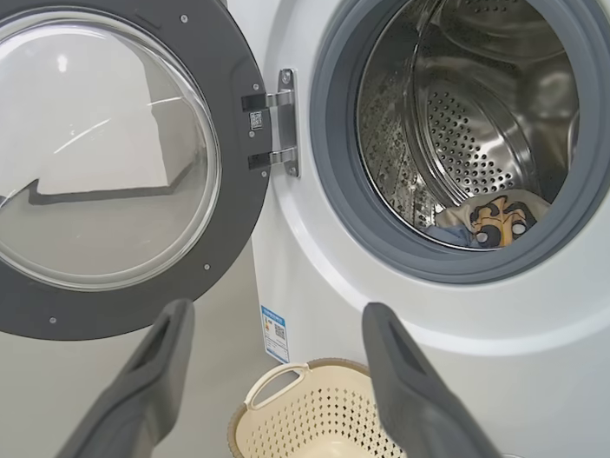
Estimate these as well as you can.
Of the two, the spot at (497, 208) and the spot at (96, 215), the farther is the spot at (497, 208).
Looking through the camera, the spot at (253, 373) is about 750 mm away.
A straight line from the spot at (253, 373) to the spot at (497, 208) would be 477 mm long.
